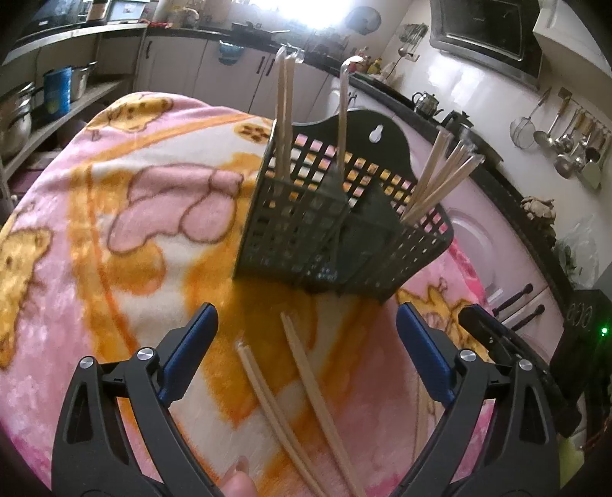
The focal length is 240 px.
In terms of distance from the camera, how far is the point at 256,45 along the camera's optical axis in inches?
40.29

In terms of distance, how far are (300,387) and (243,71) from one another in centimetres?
158.4

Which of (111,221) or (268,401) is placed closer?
(268,401)

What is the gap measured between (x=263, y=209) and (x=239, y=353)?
0.356ft

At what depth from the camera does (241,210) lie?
0.264 meters

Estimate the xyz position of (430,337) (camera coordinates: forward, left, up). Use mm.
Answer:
(78, -49, -37)

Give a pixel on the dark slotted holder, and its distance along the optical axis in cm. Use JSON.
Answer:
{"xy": [337, 225], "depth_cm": 16.7}

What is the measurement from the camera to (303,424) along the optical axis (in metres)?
0.139

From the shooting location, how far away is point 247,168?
1.055 feet

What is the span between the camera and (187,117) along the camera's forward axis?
0.369 metres

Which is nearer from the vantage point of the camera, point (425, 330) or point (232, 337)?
point (425, 330)

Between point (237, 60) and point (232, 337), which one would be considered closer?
point (232, 337)

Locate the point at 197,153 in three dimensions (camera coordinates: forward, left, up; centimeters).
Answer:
(30.3, 15.9, 13.3)

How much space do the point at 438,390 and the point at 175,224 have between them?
243mm

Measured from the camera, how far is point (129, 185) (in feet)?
0.696

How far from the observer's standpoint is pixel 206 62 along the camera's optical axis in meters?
1.023

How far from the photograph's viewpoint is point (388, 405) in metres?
0.171

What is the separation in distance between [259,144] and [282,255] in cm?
27.9

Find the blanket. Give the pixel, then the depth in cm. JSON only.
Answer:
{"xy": [115, 236], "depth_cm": 17.0}
